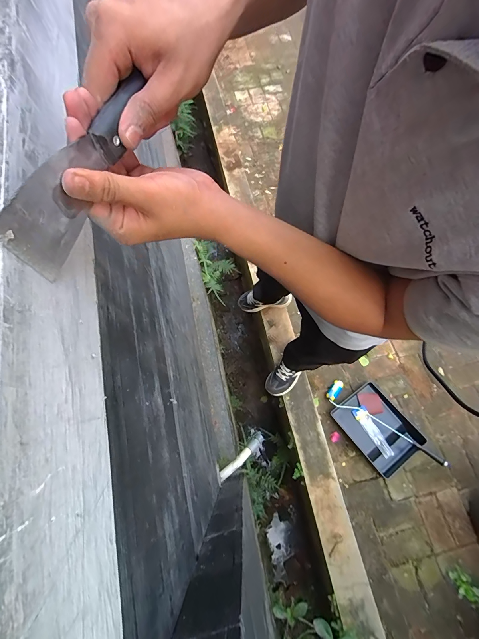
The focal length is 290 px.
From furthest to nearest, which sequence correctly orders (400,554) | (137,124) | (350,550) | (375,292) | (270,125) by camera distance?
(270,125)
(400,554)
(350,550)
(375,292)
(137,124)

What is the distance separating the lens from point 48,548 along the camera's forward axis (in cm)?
14.2

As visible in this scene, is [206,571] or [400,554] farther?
[400,554]

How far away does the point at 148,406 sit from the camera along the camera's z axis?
454 mm

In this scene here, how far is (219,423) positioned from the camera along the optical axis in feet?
4.249

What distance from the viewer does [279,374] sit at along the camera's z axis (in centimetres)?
125.2

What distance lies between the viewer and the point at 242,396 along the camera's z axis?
187.7 cm

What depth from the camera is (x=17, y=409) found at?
14.1 centimetres

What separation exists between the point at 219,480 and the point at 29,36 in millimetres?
1169

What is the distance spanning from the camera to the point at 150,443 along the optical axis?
16.79 inches

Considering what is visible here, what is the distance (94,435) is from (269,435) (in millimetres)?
1507

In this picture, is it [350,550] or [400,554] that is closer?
[350,550]

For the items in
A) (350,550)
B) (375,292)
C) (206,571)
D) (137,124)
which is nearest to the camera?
(137,124)

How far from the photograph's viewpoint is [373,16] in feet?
0.620

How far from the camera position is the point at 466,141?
0.535 ft

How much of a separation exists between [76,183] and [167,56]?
4.20 inches

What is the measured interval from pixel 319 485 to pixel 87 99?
135.3cm

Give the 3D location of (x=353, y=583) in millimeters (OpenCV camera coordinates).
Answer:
(422, 976, 1064)

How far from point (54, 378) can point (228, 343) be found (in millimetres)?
1866

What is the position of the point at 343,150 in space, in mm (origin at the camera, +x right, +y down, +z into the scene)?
(95, -153, 260)

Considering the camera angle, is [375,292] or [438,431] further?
[438,431]

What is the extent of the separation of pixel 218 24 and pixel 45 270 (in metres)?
0.215

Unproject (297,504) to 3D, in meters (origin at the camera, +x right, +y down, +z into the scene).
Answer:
(0.347, 1.111, 1.729)
